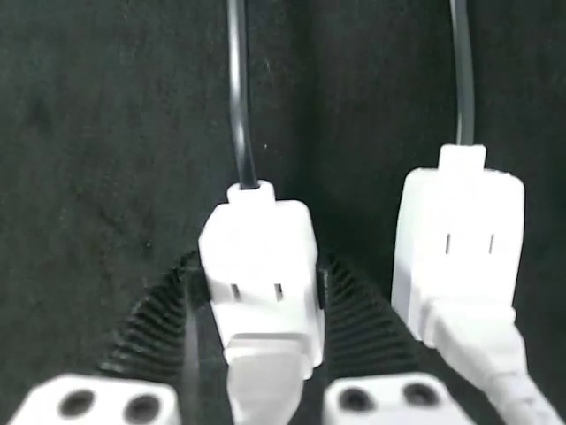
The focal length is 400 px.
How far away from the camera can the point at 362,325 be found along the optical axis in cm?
9.5

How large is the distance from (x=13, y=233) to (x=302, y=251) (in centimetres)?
9.4

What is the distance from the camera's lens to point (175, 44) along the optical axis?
0.111 m

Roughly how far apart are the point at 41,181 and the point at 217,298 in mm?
66

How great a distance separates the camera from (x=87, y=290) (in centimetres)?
13.5

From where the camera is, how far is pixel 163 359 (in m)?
0.087

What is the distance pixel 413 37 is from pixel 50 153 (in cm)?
11.2

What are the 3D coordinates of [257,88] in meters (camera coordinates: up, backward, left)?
(0.035, -0.119, 0.006)

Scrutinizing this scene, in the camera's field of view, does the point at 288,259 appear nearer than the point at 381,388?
No

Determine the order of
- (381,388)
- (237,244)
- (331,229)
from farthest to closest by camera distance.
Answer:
(331,229), (237,244), (381,388)

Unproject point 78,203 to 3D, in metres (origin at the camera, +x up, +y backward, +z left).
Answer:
(0.001, -0.126, 0.062)

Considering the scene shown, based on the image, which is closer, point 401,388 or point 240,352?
point 401,388

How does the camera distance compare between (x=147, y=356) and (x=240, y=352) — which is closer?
(x=147, y=356)

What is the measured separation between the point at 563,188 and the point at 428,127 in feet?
0.148

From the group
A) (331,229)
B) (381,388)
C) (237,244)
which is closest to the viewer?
(381,388)

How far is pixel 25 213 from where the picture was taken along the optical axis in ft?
0.419

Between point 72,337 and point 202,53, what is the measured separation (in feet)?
0.345

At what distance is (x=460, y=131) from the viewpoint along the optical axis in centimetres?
11.6

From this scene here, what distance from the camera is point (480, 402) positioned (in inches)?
5.70

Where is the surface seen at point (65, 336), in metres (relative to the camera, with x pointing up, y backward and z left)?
(-0.045, -0.140, 0.073)

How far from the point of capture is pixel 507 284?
11.0 centimetres

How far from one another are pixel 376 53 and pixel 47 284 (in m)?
0.128

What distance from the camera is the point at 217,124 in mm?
118
